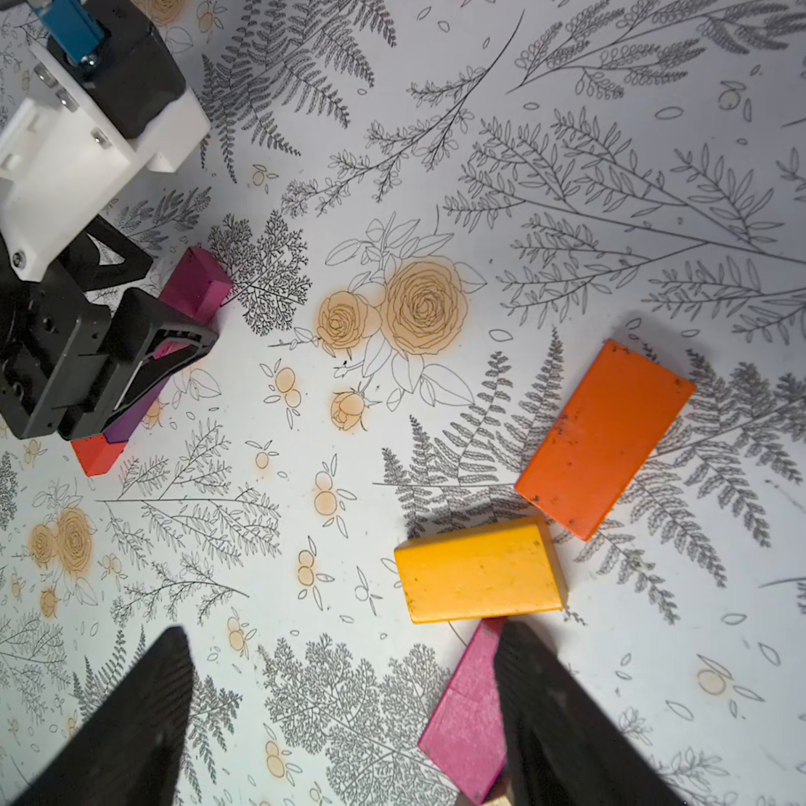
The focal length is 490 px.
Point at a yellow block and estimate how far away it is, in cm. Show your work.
Pixel: (486, 571)
Edges: (404, 590), (558, 560)
Size in pixels = √((558 - 404)² + (590 - 560)²) = 157 px
Physical size ≈ 6.0 cm
Distance = focal length × physical size / size in pixels = 490 × 6.0 / 157 = 18.7 cm
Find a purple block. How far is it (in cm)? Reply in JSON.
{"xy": [200, 284], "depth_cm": 26.3}
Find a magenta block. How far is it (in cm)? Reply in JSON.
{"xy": [461, 741], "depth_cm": 18.9}
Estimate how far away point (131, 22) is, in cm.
17.3
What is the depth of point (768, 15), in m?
0.16
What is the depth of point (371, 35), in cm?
22.9
